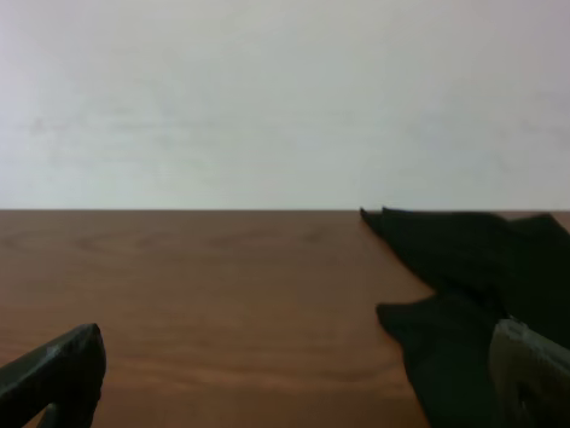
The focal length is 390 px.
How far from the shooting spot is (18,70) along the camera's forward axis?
569mm

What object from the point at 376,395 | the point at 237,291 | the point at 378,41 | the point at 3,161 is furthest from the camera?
the point at 3,161

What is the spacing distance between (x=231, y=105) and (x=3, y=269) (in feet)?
1.213

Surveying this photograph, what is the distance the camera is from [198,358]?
0.363 meters

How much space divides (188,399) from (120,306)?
0.158 meters

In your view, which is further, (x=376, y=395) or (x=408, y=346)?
(x=408, y=346)

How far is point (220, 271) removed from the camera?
1.599 ft

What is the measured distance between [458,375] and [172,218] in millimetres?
457

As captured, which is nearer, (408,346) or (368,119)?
(408,346)

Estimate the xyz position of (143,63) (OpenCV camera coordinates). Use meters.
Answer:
(-0.199, -0.212, 0.552)

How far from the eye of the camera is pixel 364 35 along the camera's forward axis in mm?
516

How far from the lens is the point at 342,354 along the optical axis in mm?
361

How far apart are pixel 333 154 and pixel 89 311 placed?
0.383 meters

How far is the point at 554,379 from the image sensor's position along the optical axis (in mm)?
69

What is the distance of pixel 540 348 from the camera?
76mm

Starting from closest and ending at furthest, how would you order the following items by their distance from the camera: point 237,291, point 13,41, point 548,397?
point 548,397 → point 237,291 → point 13,41

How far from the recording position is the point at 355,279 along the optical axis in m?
0.463

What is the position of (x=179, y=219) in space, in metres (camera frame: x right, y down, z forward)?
(-0.165, 0.008, 0.618)

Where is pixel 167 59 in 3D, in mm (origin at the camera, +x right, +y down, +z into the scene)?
(-164, -215, 547)

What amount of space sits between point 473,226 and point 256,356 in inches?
14.79

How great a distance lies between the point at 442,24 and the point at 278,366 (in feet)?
1.523

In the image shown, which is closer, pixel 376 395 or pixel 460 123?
pixel 376 395

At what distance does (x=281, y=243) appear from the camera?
0.544 meters
